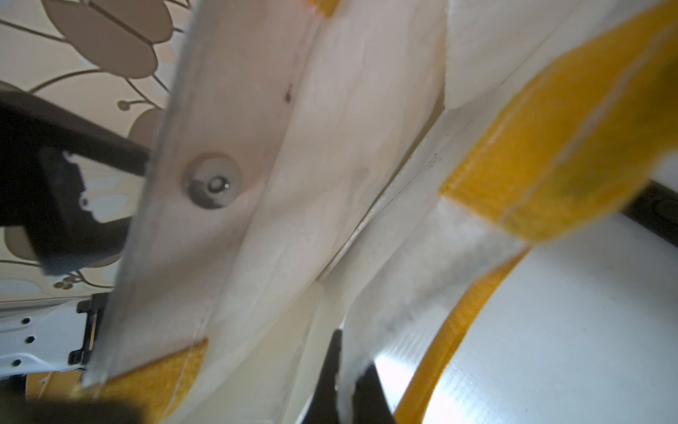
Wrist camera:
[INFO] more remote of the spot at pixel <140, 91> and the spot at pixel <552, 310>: the spot at pixel <140, 91>
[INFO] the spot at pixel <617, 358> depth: 0.17 meters
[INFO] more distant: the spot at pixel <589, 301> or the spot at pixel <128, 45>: the spot at pixel <128, 45>
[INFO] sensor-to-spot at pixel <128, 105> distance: 0.44 meters
